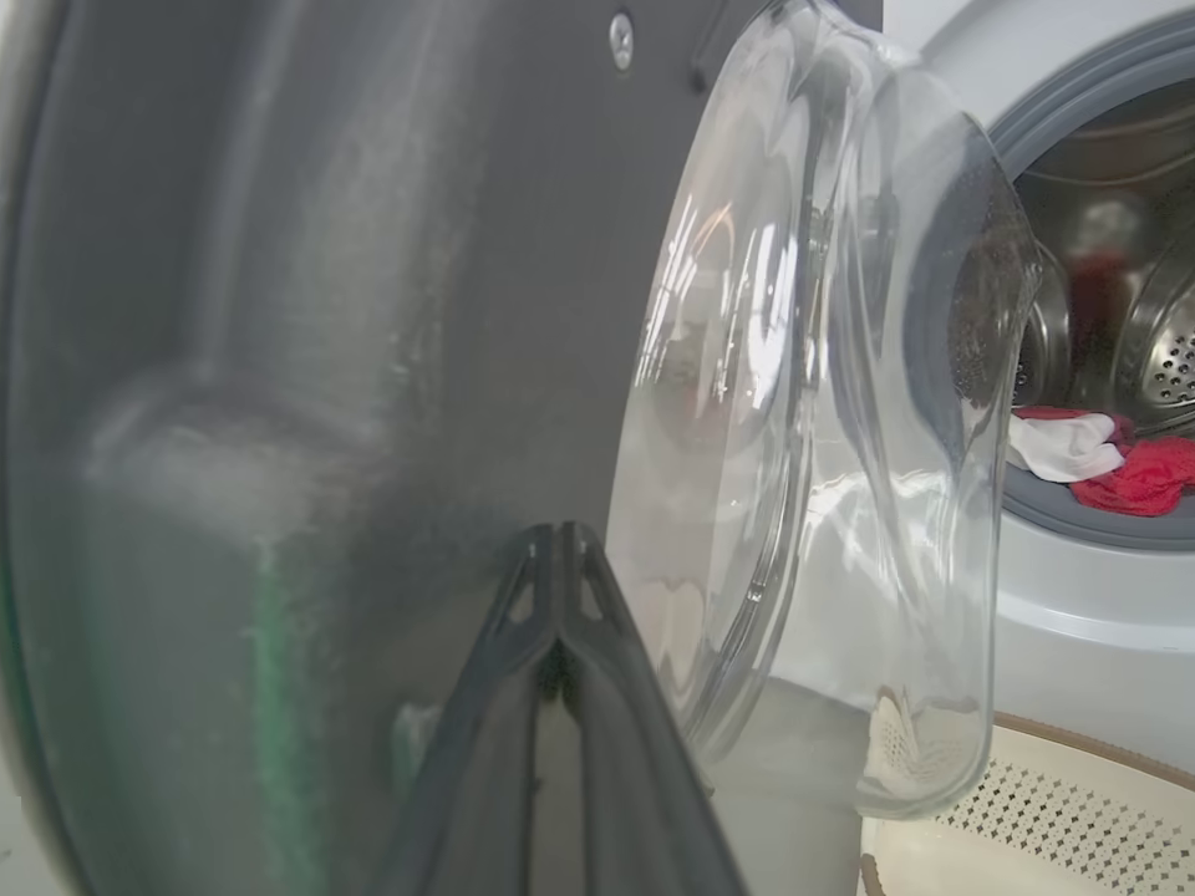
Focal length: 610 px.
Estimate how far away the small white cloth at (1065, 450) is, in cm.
50.2
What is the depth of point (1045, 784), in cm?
50.4
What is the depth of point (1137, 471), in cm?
44.1
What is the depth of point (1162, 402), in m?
0.655
